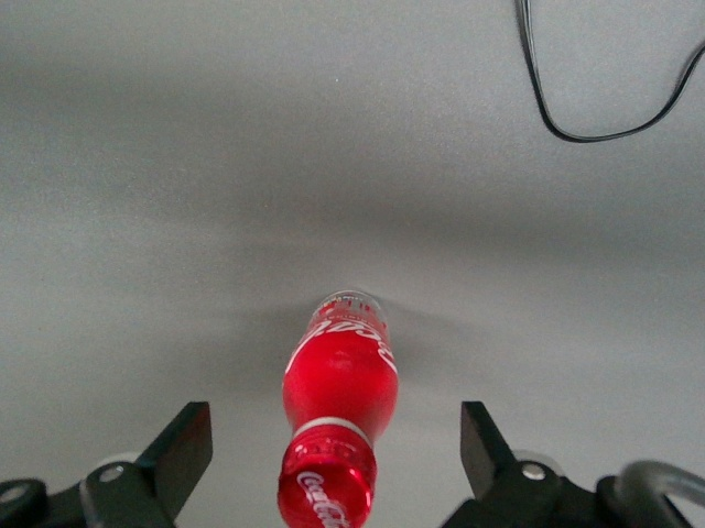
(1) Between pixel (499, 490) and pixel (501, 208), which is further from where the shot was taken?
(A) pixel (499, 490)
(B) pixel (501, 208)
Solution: (B) pixel (501, 208)
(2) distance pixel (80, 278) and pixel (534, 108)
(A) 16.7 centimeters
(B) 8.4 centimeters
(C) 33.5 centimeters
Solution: (C) 33.5 centimeters
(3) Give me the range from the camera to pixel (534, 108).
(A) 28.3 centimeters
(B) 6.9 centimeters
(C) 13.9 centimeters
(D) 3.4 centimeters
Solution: (A) 28.3 centimeters
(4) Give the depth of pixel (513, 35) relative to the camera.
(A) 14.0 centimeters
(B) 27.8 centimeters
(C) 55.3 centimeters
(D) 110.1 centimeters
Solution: (B) 27.8 centimeters
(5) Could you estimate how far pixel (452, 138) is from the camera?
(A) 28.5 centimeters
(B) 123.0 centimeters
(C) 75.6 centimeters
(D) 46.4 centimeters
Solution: (A) 28.5 centimeters
